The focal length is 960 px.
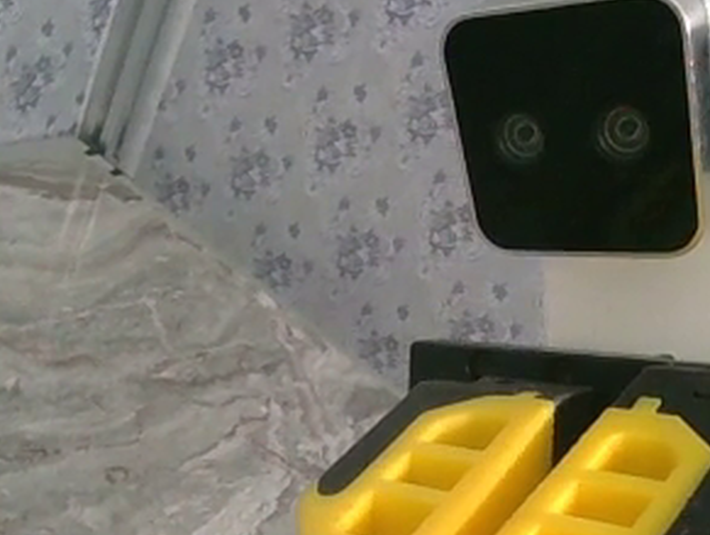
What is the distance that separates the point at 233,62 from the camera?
2.654ft

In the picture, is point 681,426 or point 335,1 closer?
point 681,426

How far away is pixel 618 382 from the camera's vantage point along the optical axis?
156 millimetres

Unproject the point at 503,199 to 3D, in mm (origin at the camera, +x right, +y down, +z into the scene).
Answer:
(26, -11, 167)

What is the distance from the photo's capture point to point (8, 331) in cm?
58.4

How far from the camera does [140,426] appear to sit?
56.4 centimetres

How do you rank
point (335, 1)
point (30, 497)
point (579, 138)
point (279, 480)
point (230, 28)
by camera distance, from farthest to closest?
1. point (230, 28)
2. point (335, 1)
3. point (279, 480)
4. point (30, 497)
5. point (579, 138)

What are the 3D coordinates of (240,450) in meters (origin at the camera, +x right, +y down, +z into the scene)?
(-0.069, 0.112, 0.582)

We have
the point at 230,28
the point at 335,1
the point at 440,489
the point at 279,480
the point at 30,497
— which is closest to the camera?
the point at 440,489

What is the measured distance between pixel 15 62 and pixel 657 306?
2.231ft

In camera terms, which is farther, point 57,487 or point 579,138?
point 57,487

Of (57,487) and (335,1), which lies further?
(335,1)

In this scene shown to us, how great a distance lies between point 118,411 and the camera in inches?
22.29

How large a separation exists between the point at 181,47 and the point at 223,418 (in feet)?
1.186

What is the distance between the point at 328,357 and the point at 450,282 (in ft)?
0.396

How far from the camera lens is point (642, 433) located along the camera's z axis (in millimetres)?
131

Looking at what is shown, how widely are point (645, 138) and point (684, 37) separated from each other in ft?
0.053

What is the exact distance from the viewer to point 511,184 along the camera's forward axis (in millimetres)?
166

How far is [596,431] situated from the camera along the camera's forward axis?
0.133 m

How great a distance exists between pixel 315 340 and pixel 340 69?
0.211 metres

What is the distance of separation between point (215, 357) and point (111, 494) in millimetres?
155

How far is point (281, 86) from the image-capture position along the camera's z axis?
0.792 metres

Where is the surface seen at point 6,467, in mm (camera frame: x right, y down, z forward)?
(-180, 104, 497)
